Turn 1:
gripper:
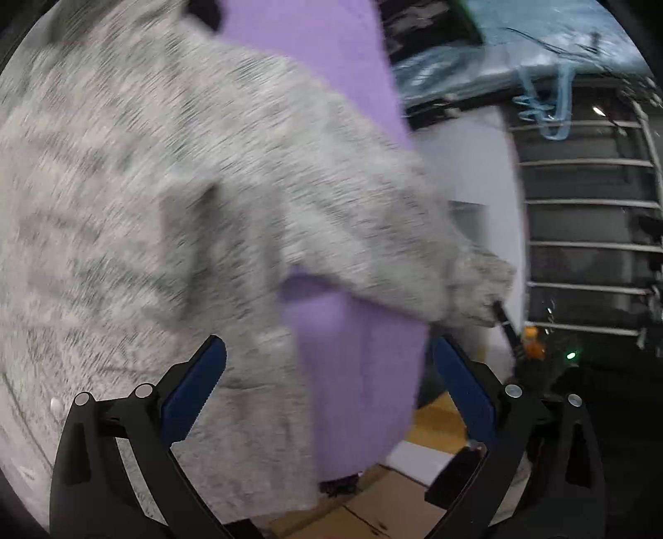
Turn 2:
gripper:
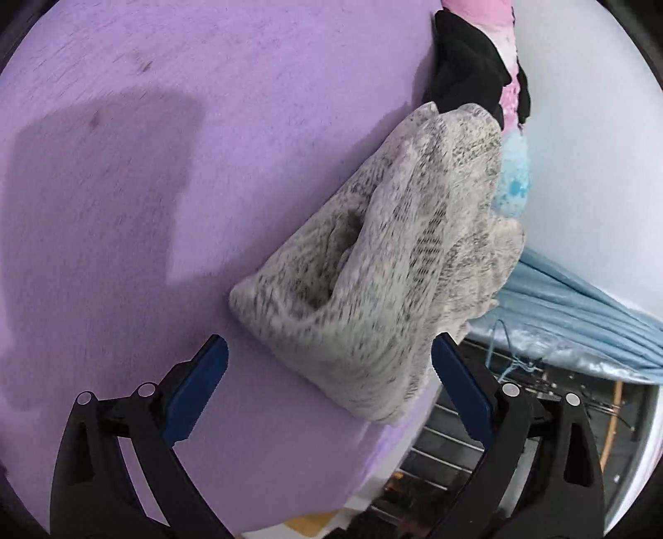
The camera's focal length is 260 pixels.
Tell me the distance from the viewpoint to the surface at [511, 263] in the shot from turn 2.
32 centimeters.

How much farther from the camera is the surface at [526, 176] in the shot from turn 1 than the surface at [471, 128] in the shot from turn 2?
44 centimeters.

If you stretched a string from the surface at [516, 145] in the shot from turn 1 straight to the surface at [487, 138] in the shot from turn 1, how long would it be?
12 centimeters.

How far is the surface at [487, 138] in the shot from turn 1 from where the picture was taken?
69 centimeters.

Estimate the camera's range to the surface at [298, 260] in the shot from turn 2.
13 centimeters.

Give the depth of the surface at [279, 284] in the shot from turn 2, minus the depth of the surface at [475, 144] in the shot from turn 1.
-61 centimeters.

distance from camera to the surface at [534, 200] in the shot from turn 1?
62 centimeters.

